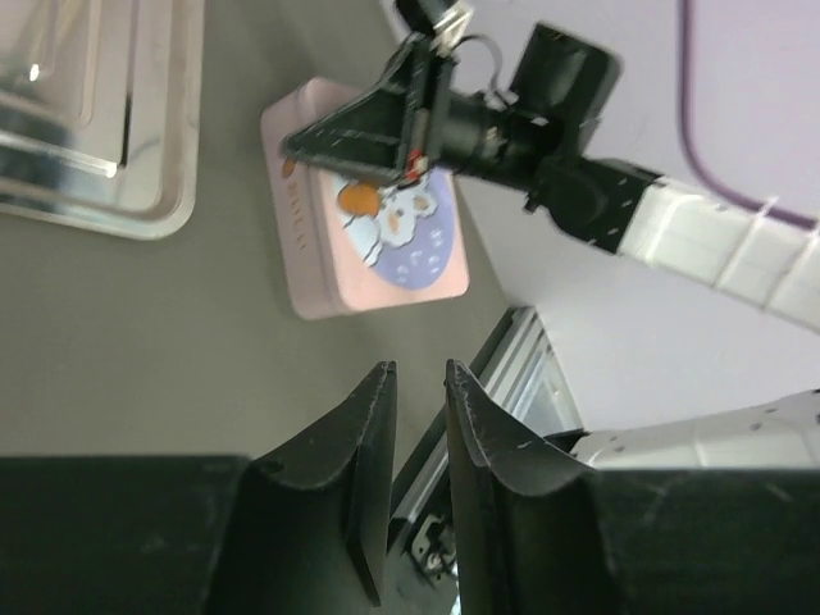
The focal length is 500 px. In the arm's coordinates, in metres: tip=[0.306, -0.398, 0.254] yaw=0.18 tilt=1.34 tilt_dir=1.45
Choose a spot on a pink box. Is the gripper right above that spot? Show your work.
Pink box: at (365, 249)
Where the gripper would land: (111, 420)
Gap right in the picture ≈ 0.139 m
Gap up in the picture ≈ 0.141 m
Picture right, in the arm's axes = (cos(yaw), sin(yaw)) = (cos(0.18), sin(0.18)) = (0.984, 0.179)
Picture up, in the arm's axes = (-sin(yaw), cos(yaw)) = (-0.179, 0.984)
Move = gap right × picture right + gap up × picture up = 0.139 × (0.984, 0.179) + 0.141 × (-0.179, 0.984) = (0.112, 0.164) m
Target = tip + move = (0.306, -0.398) + (0.112, 0.164) = (0.418, -0.234) m
Distance to move = √(0.112² + 0.164²) = 0.199 m
Lined up (within 0.02 m)? 0.199 ≥ 0.02, so no
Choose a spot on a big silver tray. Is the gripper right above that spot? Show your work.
Big silver tray: at (100, 76)
Where the gripper would land: (111, 420)
Gap right in the picture ≈ -0.049 m
Gap up in the picture ≈ 0.206 m
Picture right, in the arm's axes = (cos(yaw), sin(yaw)) = (cos(0.18), sin(0.18)) = (0.984, 0.179)
Picture up, in the arm's axes = (-sin(yaw), cos(yaw)) = (-0.179, 0.984)
Move = gap right × picture right + gap up × picture up = -0.049 × (0.984, 0.179) + 0.206 × (-0.179, 0.984) = (-0.085, 0.194) m
Target = tip + move = (0.306, -0.398) + (-0.085, 0.194) = (0.221, -0.204) m
Distance to move = √((-0.085)² + 0.194²) = 0.212 m
Lined up (within 0.02 m)? 0.212 ≥ 0.02, so no
